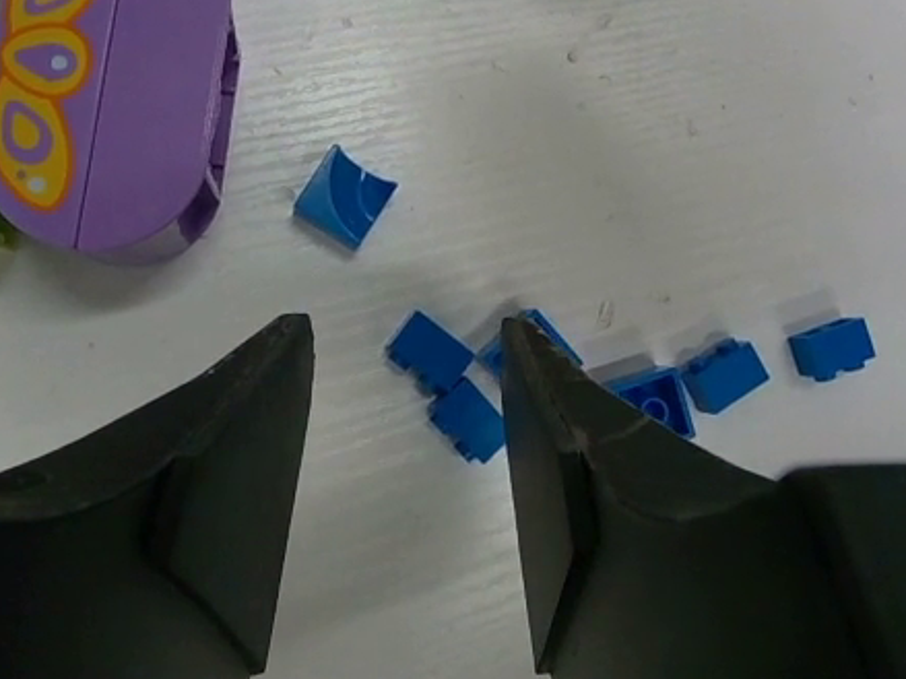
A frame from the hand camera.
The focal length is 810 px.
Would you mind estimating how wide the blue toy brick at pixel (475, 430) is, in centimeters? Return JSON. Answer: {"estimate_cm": 1}
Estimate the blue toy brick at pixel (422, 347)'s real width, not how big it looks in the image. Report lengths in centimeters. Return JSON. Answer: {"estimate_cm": 1}
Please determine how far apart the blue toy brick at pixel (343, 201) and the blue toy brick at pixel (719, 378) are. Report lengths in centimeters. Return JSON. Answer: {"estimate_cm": 9}
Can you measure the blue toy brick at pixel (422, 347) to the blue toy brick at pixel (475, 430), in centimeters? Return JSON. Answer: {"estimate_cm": 2}
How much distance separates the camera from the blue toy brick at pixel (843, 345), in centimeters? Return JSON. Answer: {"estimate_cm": 18}
